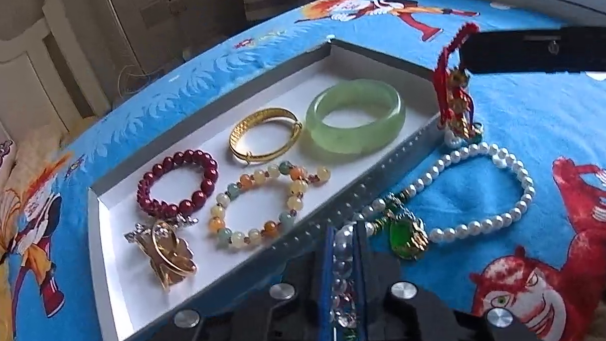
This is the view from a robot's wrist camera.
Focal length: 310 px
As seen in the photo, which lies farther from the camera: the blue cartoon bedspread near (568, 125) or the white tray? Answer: blue cartoon bedspread
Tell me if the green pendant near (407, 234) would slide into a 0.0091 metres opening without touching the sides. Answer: no
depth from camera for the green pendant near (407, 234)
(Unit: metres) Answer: 0.164
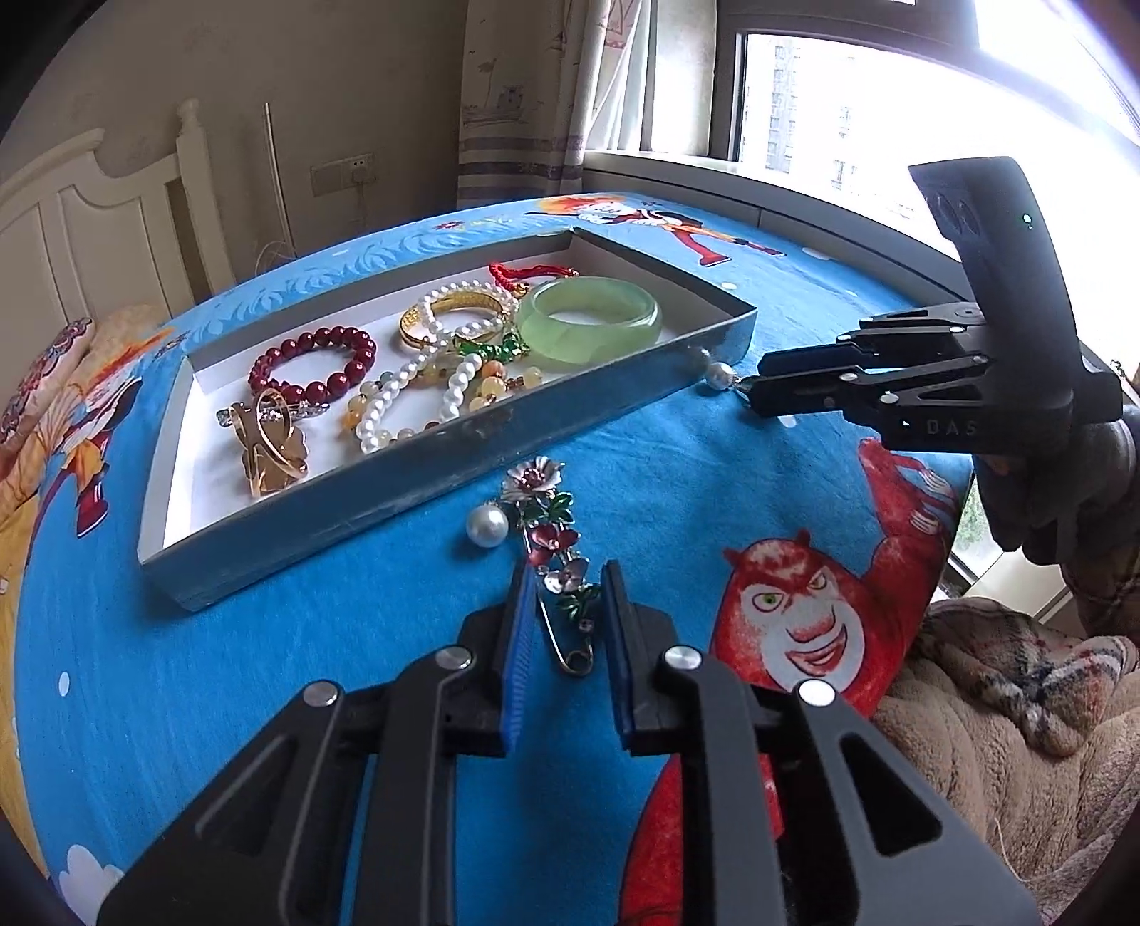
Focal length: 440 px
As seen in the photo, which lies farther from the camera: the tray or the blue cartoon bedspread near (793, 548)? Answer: blue cartoon bedspread
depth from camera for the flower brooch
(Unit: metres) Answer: 0.147
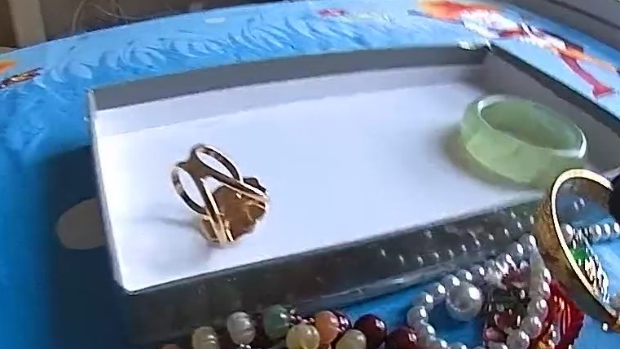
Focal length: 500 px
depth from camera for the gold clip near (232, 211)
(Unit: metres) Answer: 0.201
